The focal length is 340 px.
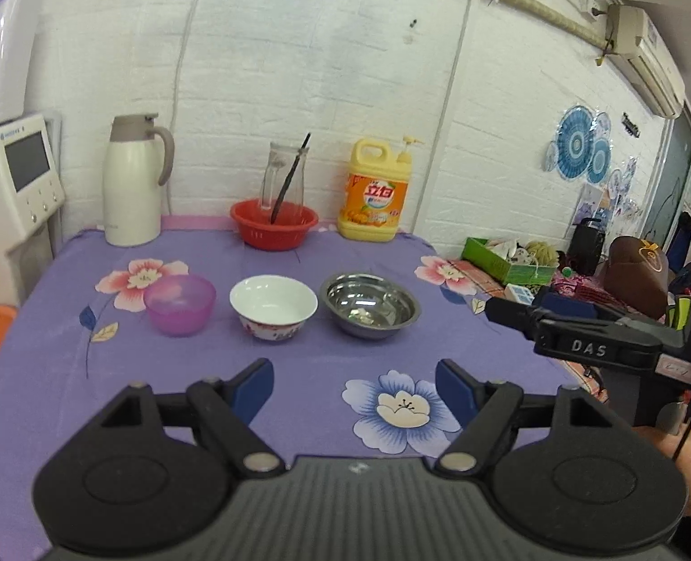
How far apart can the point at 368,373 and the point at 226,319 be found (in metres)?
0.207

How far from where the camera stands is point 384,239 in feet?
2.641

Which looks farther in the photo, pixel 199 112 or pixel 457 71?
pixel 457 71

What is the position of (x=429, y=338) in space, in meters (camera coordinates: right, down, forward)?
(0.128, 0.088, 0.498)

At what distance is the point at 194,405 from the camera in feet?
0.268

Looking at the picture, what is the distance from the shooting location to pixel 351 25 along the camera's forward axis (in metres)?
0.612

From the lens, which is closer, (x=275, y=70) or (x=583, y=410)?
(x=583, y=410)

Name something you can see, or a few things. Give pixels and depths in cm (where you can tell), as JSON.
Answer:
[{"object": "white thermos jug", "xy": [130, 182], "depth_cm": 51.9}, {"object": "steel bowl", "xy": [370, 306], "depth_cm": 52.0}, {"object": "purple plastic bowl", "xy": [180, 304]}, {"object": "yellow detergent bottle", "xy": [376, 193], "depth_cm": 73.8}, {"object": "purple flowered tablecloth", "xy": [306, 358], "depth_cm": 41.3}, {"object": "white patterned bowl", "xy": [273, 306], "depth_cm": 46.5}]

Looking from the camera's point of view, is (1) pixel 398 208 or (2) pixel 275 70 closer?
(2) pixel 275 70

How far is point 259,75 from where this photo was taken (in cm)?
61.7

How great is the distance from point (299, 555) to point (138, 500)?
0.102ft

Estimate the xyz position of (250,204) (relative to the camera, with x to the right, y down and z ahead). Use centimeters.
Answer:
(-21.3, -17.0, 71.8)

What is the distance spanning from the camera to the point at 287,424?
1.048ft

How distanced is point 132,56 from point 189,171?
31.6 centimetres

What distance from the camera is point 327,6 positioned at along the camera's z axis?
1.873ft

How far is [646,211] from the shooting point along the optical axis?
4.858 ft

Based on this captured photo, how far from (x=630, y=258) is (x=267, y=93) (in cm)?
147.6

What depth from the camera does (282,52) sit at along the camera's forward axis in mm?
606
